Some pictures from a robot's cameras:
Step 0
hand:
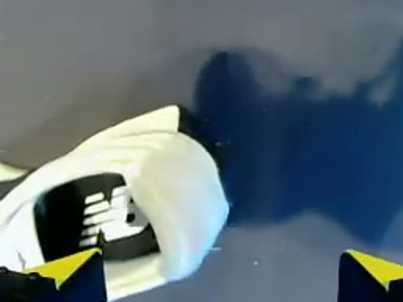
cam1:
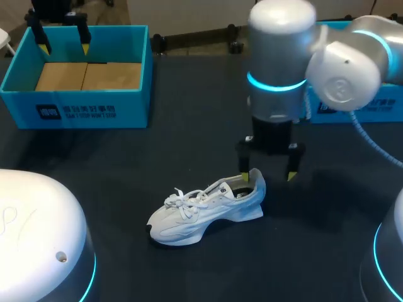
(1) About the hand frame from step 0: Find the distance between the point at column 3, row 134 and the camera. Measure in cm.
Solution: 22.5
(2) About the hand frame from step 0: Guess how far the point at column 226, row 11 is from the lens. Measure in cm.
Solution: 20.9
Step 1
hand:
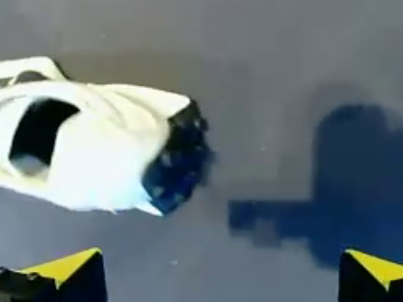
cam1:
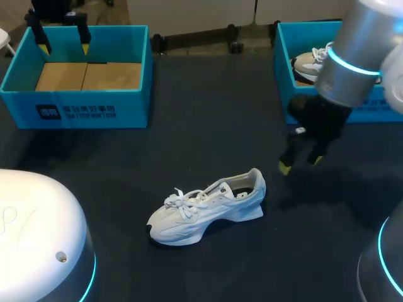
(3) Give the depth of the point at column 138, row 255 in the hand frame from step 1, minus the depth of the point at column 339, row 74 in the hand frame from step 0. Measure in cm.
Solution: 5.5
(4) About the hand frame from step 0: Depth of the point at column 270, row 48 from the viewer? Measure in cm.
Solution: 21.3
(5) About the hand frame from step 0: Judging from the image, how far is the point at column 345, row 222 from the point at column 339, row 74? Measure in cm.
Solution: 11.3
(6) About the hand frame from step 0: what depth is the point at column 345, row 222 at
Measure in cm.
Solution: 23.3
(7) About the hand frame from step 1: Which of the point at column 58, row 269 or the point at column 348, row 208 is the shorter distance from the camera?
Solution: point at column 58, row 269
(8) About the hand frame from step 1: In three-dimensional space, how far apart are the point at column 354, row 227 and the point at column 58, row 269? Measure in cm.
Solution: 19.1
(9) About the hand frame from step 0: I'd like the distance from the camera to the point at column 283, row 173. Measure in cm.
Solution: 22.7
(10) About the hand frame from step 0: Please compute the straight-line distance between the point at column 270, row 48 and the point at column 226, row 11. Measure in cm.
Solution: 3.9
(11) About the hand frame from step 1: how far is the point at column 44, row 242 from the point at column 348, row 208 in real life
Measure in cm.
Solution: 29.1
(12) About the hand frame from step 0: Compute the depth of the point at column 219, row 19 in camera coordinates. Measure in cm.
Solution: 21.0
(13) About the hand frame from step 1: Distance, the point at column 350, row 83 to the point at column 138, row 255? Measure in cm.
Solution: 21.6
